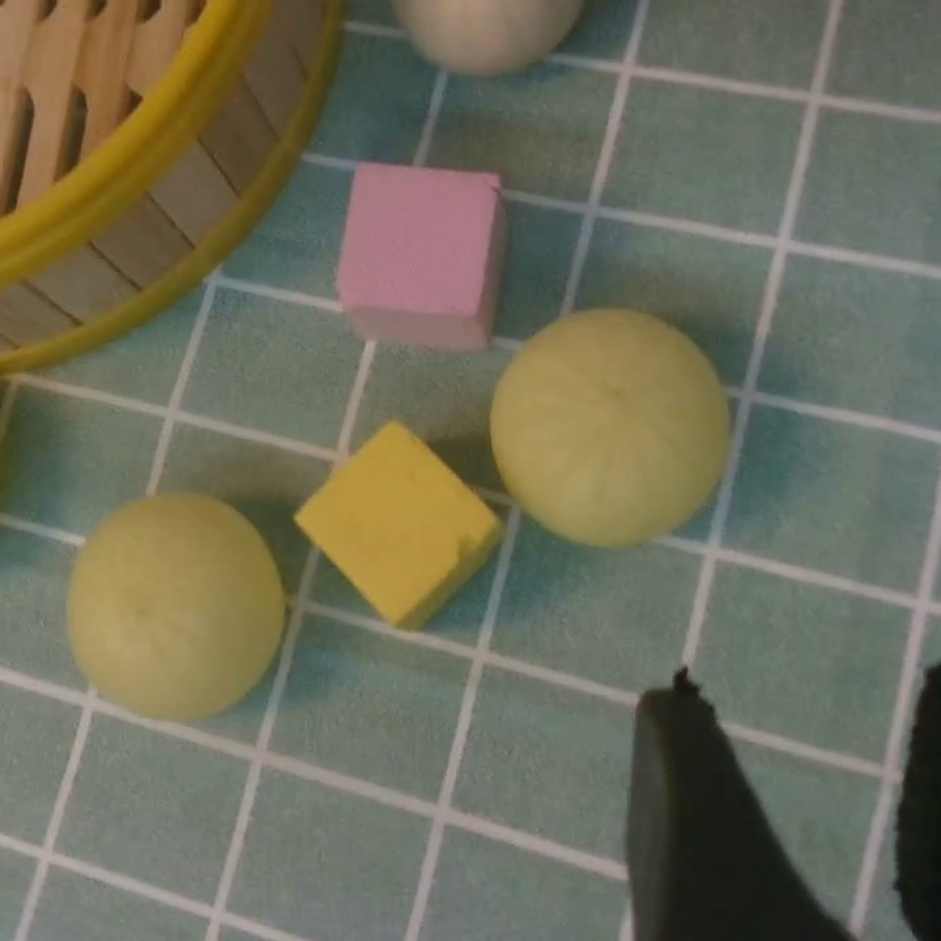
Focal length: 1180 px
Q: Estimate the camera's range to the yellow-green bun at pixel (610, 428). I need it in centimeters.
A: Maybe 26.2 cm.
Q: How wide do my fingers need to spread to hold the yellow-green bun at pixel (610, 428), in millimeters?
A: About 54 mm.
